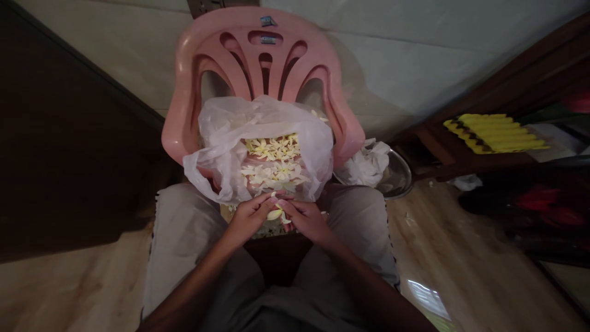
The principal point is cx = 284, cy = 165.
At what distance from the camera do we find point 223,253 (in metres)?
0.247

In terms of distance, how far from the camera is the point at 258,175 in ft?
1.479

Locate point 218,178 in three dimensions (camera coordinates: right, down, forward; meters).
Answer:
(-0.198, 0.052, 0.438)

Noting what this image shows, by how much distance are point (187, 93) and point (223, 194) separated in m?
0.384

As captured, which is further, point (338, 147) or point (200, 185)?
point (338, 147)

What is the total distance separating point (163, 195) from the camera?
36.4cm

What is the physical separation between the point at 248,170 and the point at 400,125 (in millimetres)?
1182

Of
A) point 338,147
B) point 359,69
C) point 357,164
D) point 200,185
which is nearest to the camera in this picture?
point 200,185

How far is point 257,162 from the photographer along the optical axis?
50.3 centimetres

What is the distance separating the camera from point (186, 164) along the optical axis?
1.152ft

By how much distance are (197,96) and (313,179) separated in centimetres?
49.1

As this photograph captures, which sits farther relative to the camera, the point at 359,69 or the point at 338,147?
the point at 359,69

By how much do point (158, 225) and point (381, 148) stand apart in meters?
1.003

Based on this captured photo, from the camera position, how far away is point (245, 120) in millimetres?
495

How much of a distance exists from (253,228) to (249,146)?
37.8cm

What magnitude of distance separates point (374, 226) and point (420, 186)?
47.63 inches

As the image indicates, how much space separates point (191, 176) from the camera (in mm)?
352

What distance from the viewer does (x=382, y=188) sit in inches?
44.82

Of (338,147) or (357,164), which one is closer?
(338,147)

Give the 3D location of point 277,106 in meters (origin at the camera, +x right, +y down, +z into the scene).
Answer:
(-0.021, -0.248, 0.463)

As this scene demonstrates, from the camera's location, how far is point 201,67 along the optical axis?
43.5 cm

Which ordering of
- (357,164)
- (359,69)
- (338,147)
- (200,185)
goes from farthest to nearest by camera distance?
(357,164) > (359,69) > (338,147) > (200,185)

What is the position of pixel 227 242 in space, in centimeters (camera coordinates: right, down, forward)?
(-9.9, 17.9, 25.3)
